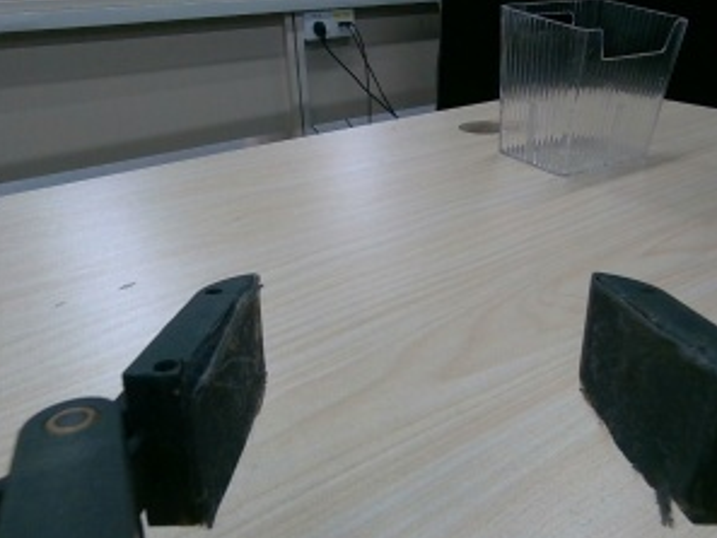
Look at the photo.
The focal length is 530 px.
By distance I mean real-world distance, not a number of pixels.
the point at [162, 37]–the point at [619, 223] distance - 1.377 m.
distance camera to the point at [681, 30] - 0.369 m.
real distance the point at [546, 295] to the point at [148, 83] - 1.413 m.
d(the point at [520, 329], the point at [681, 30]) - 0.292 m.
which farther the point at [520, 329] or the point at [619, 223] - The point at [619, 223].
